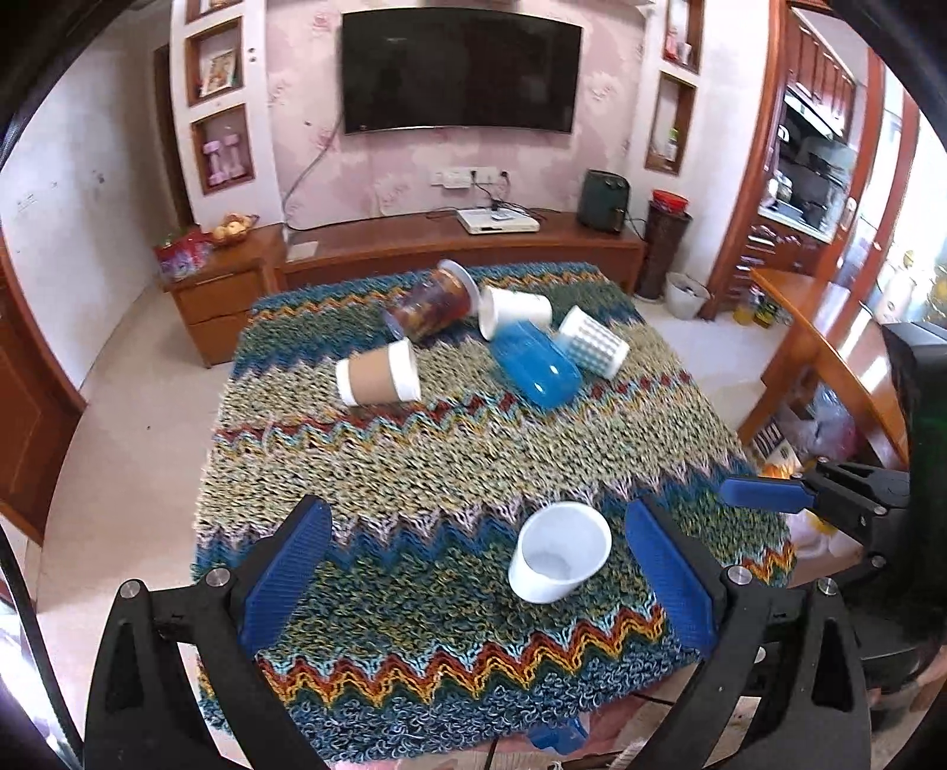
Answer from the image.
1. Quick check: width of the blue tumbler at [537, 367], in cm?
The blue tumbler at [537, 367]: about 6.4 centimetres.
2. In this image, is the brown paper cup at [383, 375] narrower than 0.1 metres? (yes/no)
Yes
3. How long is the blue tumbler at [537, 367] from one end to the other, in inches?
4.6 inches end to end.
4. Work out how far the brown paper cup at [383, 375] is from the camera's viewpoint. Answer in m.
0.373 metres from the camera.
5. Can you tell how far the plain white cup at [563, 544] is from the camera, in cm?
Roughly 28.4 centimetres from the viewpoint.
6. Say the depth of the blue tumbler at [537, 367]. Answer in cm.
40.0 centimetres.
